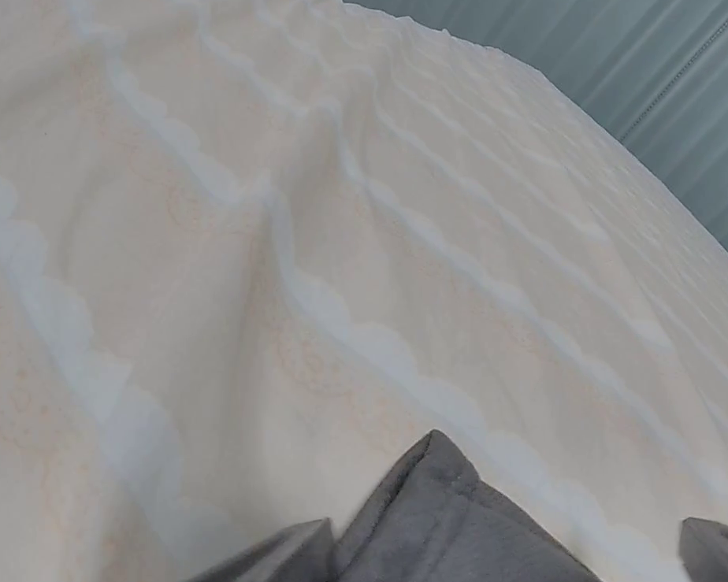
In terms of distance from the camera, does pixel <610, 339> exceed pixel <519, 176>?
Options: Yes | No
No
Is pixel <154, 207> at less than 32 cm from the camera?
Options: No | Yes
Yes
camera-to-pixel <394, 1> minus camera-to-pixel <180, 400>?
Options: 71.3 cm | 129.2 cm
129.2 cm
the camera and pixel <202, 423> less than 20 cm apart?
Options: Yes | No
Yes
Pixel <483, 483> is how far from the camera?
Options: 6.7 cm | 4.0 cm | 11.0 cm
11.0 cm
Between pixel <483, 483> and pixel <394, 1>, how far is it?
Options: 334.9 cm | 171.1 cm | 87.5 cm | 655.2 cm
171.1 cm
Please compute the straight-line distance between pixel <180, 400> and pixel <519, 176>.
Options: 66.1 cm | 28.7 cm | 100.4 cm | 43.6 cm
28.7 cm
